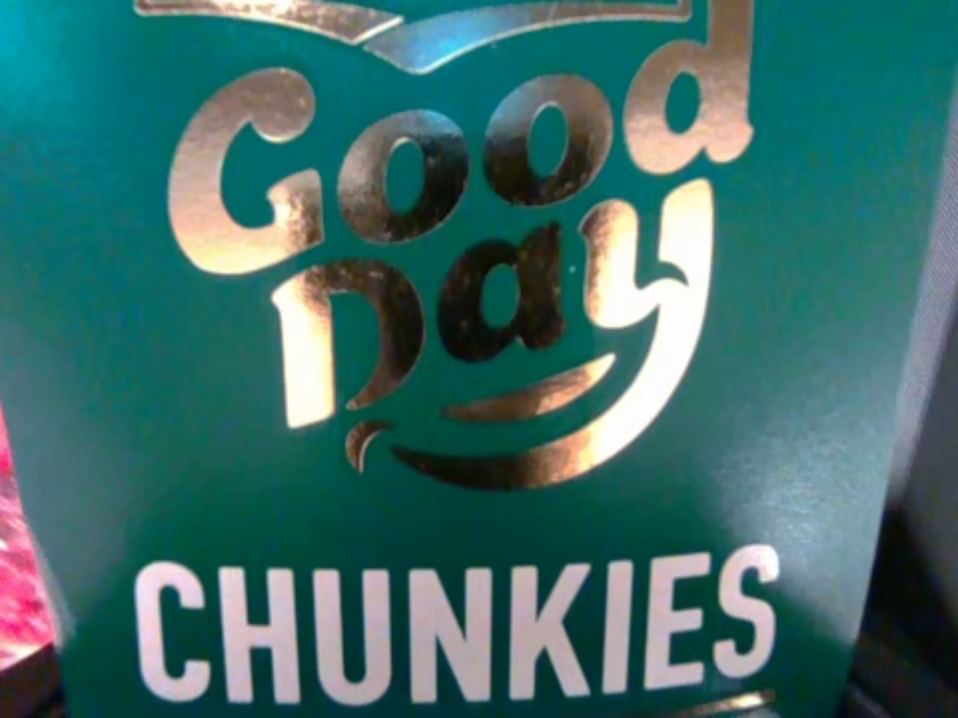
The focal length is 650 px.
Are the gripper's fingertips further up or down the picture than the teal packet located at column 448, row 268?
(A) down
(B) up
(A)
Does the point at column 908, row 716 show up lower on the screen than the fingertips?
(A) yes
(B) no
(A)
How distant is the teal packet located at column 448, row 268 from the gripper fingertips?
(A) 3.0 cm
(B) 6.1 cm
(B)
